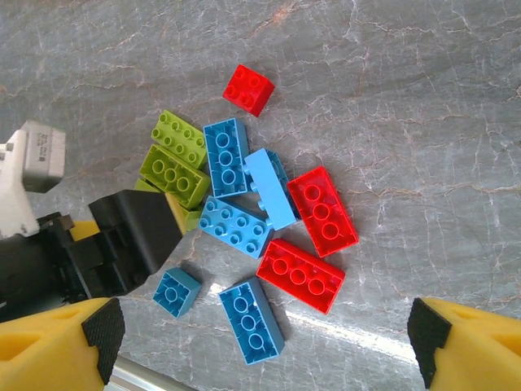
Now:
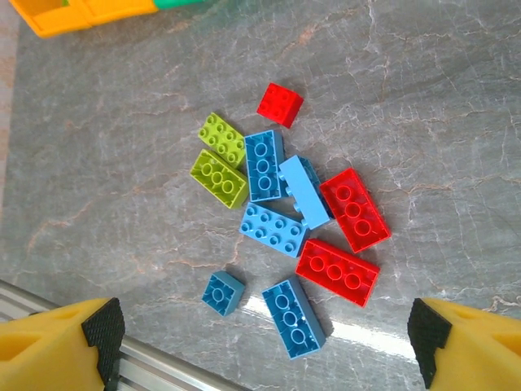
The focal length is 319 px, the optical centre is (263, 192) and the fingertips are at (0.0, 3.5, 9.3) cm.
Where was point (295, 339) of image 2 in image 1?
[252, 344]
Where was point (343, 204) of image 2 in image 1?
[310, 204]
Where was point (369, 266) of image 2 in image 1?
[334, 271]
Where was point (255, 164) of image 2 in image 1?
[217, 157]
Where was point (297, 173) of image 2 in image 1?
[264, 168]
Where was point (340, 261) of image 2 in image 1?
[304, 265]
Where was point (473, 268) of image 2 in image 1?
[437, 276]
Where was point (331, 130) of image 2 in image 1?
[303, 123]
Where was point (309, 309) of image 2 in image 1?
[269, 313]
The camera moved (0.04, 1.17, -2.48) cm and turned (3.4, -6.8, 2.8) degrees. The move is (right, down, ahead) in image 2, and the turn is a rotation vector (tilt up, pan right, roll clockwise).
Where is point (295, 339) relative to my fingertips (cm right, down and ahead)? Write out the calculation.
Same point in image 1: (252, 344)
Lens distortion: small
With the camera's turn undone = (252, 344) rotated by (-3.4, 6.8, -2.8) degrees = (298, 368)
Shift in y = 368 − 339 = 29 px
Pixels from centre = 368 − 192 = 176 px
Depth = (focal length × move down − pixels from centre × move ahead) / shift = (319 × 1.17 − 176 × (-2.48)) / 29 = (373.23 − (-436.48)) / 29 = 809.71 / 29 = 27.9 cm
Right of the camera = (x − centre x) × depth / focal length = (295 − 263) × 27.9 / 319 = 2.8 cm
Down from the camera = (y − centre y) × depth / focal length = (339 − 192) × 27.9 / 319 = 12.9 cm
Offset = (right, down, depth) − fingertips = (2.8, 12.9, 27.9) − (0.0, 3.5, 9.3) = (2.8, 9.4, 18.6) cm
Would the fingertips close on that exact spot? no
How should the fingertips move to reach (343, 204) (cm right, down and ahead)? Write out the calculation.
Same point in image 1: (310, 204)
Lens distortion: small
With the camera's turn undone = (310, 204) rotated by (-3.4, 6.8, -2.8) degrees = (351, 220)
Shift in y = 220 − 204 = 16 px
Pixels from centre = 220 − 192 = 28 px
Depth = (focal length × move down − pixels from centre × move ahead) / shift = (319 × 1.17 − 28 × (-2.48)) / 16 = (373.23 − (-69.44)) / 16 = 442.67 / 16 = 27.7 cm
Right of the camera = (x − centre x) × depth / focal length = (343 − 263) × 27.7 / 319 = 6.9 cm
Down from the camera = (y − centre y) × depth / focal length = (204 − 192) × 27.7 / 319 = 1.0 cm
Offset = (right, down, depth) − fingertips = (6.9, 1.0, 27.7) − (0.0, 3.5, 9.3) = (6.9, -2.5, 18.4) cm
Would the fingertips close on that exact spot? no
